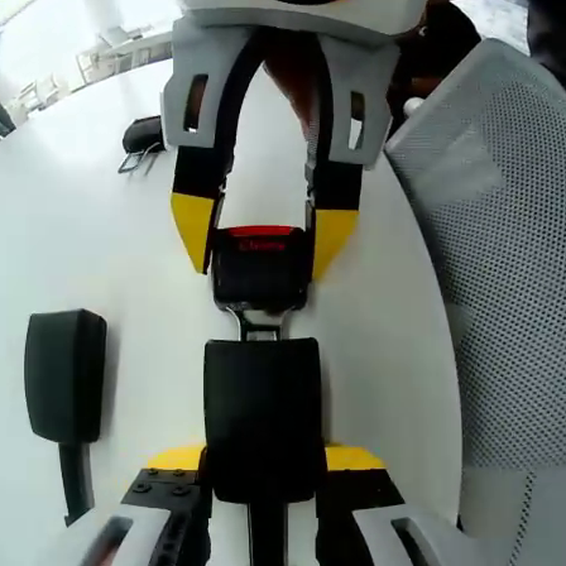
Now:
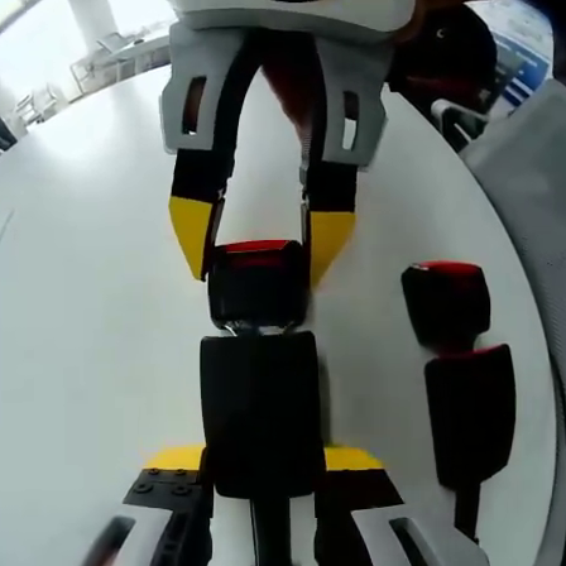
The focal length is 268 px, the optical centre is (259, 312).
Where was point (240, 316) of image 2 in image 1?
moved
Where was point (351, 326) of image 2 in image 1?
[156, 305]
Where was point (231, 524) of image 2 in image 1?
[54, 463]
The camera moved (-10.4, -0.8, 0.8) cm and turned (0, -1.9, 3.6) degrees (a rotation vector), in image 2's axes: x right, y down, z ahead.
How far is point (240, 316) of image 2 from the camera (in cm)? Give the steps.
Match in image 1: it moved, so can't triangulate
Depth by eye ≈ 12.5 cm
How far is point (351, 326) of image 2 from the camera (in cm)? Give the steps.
Match in image 1: (156, 305)
Lens distortion: small
Corrected for the turn = (156, 305) rotated by (0, 1.9, -3.6) degrees = (166, 311)
Parallax in x = 166 - 351 = -185 px
Pixels from centre = 166 - 259 = -93 px
Depth = (focal length * move right - pixels from centre * move ahead) / parallax = (268 * (-10.4) - (-93) * 0.8) / (-185) = (-2787.2 - (-74.4)) / (-185) = -2712.8 / (-185) = 14.7 cm
